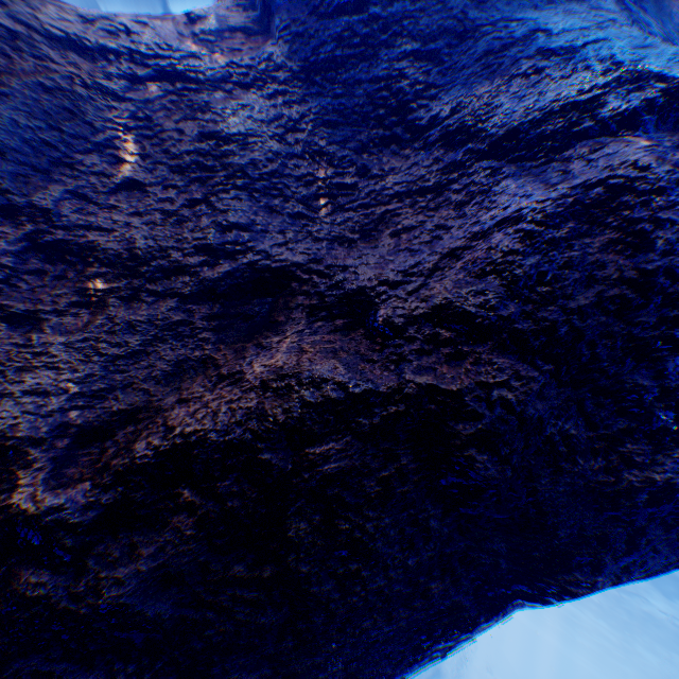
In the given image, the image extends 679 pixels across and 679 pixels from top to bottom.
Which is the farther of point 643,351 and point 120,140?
point 120,140

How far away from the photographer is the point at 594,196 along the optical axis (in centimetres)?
171

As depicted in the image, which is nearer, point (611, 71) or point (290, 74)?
point (611, 71)

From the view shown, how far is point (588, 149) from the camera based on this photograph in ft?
6.26

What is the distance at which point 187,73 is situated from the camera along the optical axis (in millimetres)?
2711

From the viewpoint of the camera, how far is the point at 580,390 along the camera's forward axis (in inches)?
68.0

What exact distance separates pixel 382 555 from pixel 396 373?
0.94m

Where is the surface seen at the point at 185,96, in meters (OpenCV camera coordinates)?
(-1.20, -1.89, 2.64)

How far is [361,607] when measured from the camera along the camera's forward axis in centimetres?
176

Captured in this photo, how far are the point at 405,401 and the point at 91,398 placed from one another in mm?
1707

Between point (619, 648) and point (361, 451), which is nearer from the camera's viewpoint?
point (361, 451)

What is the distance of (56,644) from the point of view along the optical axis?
1.53 m

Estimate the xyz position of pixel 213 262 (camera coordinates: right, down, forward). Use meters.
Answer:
(-0.81, -0.50, 2.19)

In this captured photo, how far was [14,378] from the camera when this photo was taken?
178 cm

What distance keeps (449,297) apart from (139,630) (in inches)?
86.8

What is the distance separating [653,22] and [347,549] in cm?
546

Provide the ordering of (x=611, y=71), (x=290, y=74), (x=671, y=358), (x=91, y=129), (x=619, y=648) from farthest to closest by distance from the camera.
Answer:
(x=619, y=648)
(x=290, y=74)
(x=91, y=129)
(x=611, y=71)
(x=671, y=358)

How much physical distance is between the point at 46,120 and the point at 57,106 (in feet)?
0.46

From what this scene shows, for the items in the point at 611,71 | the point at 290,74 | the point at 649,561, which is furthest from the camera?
the point at 290,74

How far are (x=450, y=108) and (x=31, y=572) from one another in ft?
11.6

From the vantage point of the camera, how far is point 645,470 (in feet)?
5.42

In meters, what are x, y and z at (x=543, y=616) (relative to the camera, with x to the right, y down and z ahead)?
(28.24, 38.36, 46.94)

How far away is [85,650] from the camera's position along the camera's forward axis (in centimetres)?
155
